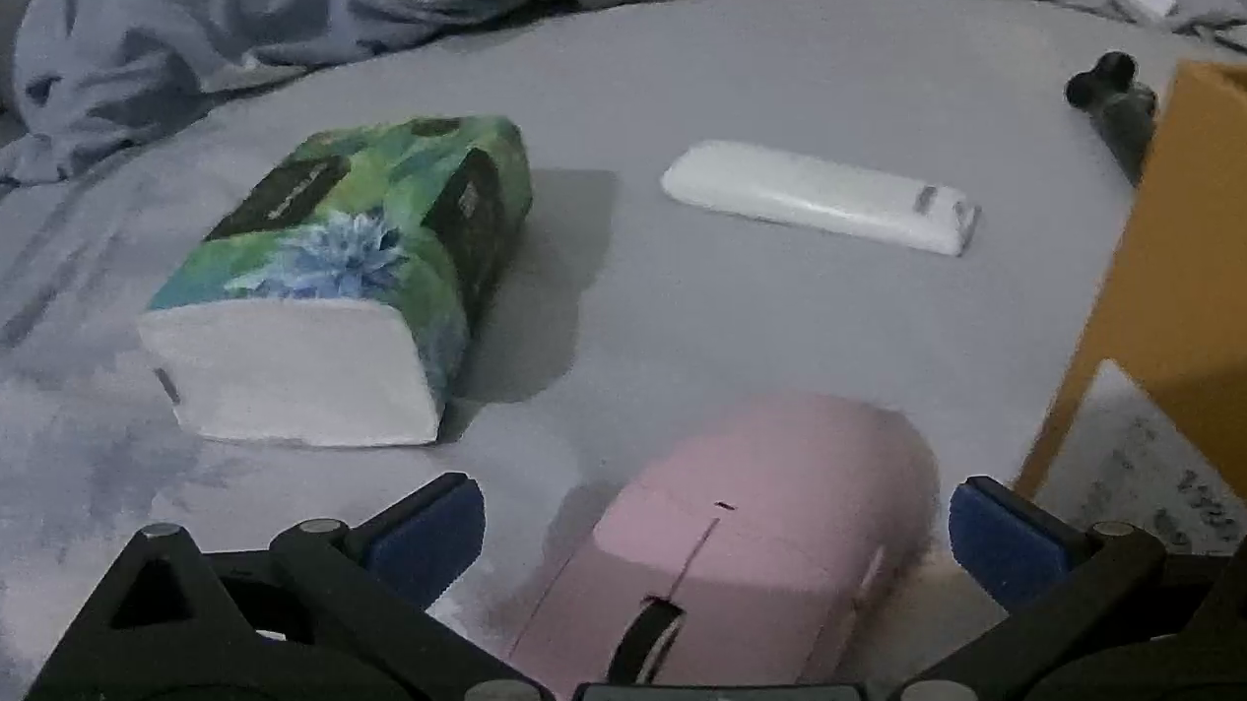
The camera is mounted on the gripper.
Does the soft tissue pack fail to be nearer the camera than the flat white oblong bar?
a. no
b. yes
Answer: a
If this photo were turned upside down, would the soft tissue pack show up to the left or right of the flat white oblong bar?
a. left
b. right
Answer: b
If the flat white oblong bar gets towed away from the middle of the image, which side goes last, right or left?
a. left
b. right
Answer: a
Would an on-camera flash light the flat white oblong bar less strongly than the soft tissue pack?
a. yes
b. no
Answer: a
